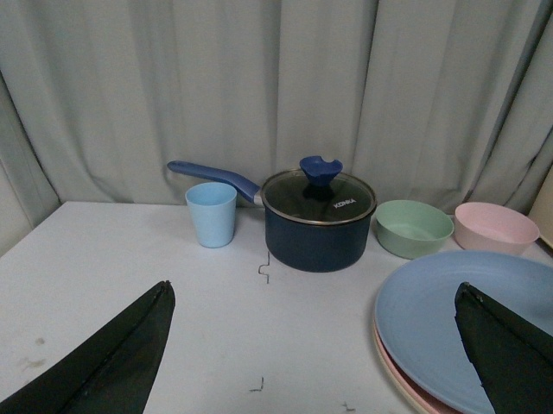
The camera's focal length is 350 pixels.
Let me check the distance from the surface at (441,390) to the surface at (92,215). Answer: 59.4 centimetres.
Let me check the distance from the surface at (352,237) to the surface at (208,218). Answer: 20.8 centimetres.
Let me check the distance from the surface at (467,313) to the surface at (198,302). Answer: 39.4 centimetres.
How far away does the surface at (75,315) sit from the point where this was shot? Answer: 42.7 centimetres.
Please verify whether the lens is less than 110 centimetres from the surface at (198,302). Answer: Yes.
